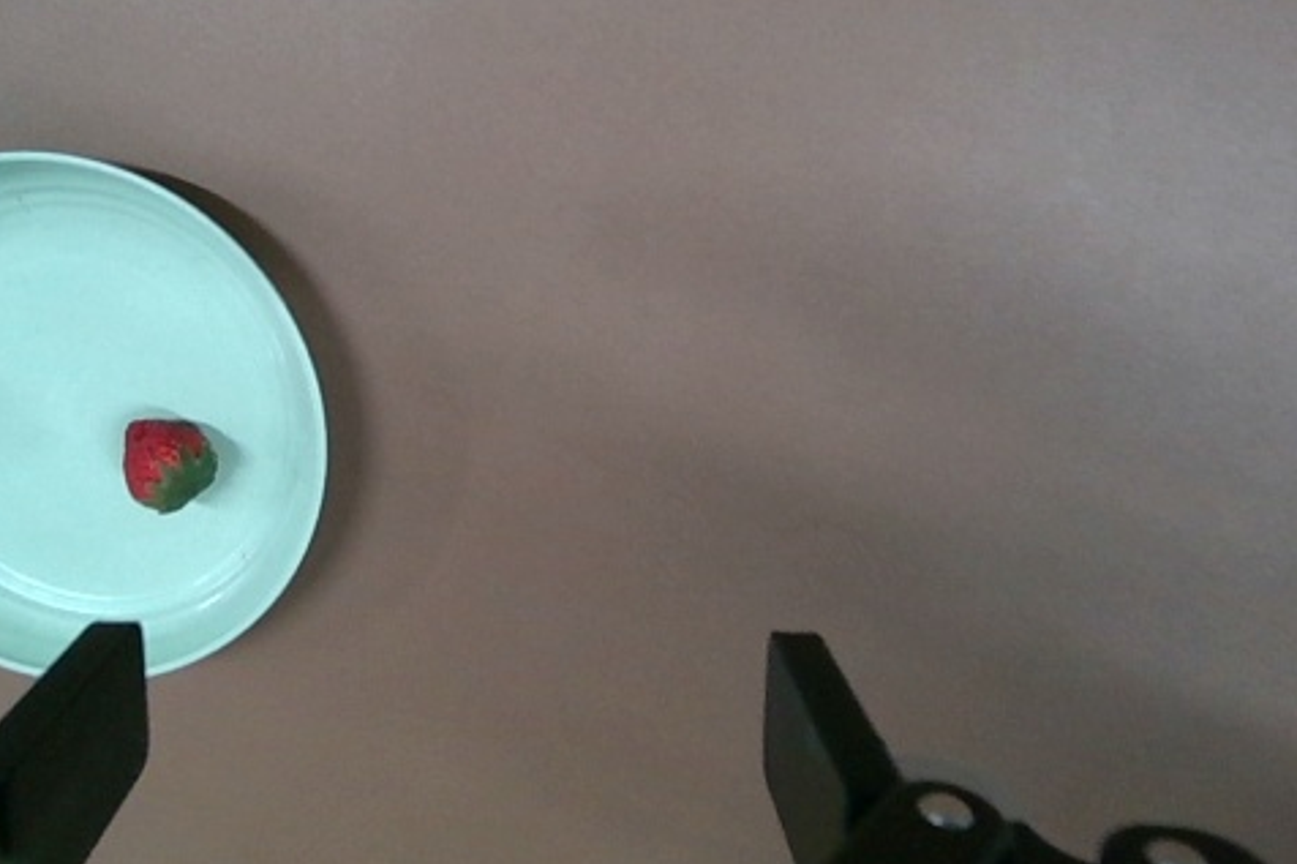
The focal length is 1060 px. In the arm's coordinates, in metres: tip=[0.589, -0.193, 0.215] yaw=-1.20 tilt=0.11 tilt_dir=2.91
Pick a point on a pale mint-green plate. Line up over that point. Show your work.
Pale mint-green plate: pixel (53, 282)
Where the gripper would land: (535, 353)
Offset right in the picture ≈ -0.176 m
Offset up in the picture ≈ 0.028 m
Picture right, in the arm's axes = (cos(yaw), sin(yaw)) = (cos(-1.20), sin(-1.20)) = (0.362, -0.932)
Picture up, in the arm's axes = (-sin(yaw), cos(yaw)) = (0.932, 0.362)
Move = offset right × picture right + offset up × picture up = -0.176 × (0.362, -0.932) + 0.028 × (0.932, 0.362) = (-0.038, 0.174) m
New position = tip + move = (0.589, -0.193) + (-0.038, 0.174) = (0.551, -0.019) m
Distance to move = √((-0.038)² + 0.174²) = 0.178 m
Already lined up (within 0.02 m)? 0.178 ≥ 0.02, so no
